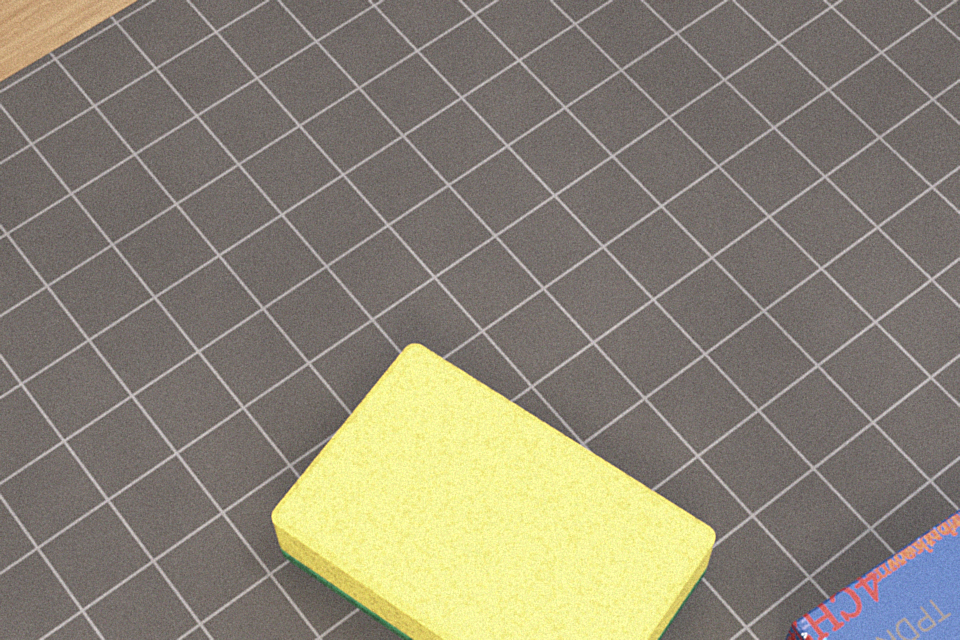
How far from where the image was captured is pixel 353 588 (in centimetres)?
51.2

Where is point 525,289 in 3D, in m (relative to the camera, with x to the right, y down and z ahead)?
(0.014, -0.009, 0.575)

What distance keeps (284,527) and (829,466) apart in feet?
0.529

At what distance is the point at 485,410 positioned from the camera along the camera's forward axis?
524 mm

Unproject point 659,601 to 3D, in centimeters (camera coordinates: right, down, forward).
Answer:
(4.8, 7.5, 49.7)

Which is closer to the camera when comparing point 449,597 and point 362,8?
point 449,597

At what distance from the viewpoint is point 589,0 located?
2.059ft

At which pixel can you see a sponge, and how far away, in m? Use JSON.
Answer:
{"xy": [484, 521], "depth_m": 0.508}

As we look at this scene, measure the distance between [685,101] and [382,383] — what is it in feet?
0.502

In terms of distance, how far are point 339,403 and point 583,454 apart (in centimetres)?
8.2

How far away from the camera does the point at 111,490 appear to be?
1.786 ft

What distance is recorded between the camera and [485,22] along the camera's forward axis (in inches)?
24.55

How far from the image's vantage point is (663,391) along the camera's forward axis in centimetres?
55.8

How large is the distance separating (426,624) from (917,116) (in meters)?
0.241

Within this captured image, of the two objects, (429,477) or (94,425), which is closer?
(429,477)

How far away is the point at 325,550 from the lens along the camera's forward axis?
0.505 meters

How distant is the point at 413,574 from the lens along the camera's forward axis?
0.501 metres

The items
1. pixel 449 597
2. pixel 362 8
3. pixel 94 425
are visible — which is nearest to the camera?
pixel 449 597
